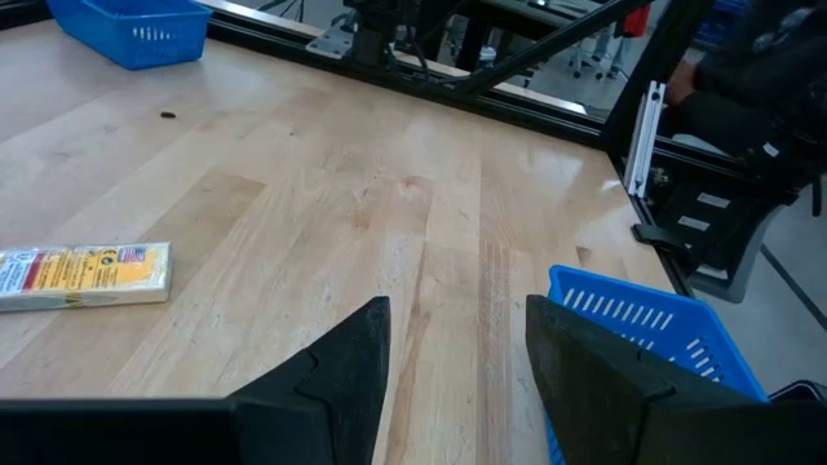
Q1. Which way is the yellow pack from the fingertips, left or right, and how far?
A1. It's 18.6 centimetres left.

Q2. how far should the hand go to the side and up or down to be in front of the blue slatted plastic basket seen at (x=667, y=322)
A2. 15.3 centimetres right and 9.0 centimetres down to line up with the blue slatted plastic basket seen at (x=667, y=322).

Q3. Need depth of the blue slatted plastic basket seen at (x=667, y=322) from the camera.
A3. Looks like 27.2 centimetres.

Q4. Estimate how much forward motion is left before the fingertips draw even with the yellow pack.
A4. 10.7 centimetres forward.

